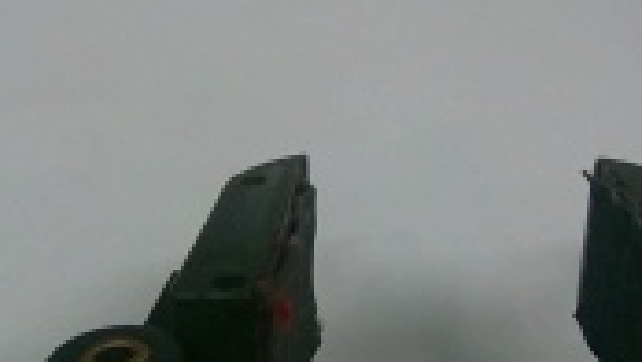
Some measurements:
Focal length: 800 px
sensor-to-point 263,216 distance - 3 in
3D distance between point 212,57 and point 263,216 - 4 in
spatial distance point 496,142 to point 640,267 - 3 in
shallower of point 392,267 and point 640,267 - point 640,267
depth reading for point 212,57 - 7 in
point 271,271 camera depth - 3 in
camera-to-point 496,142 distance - 6 in
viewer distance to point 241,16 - 7 in
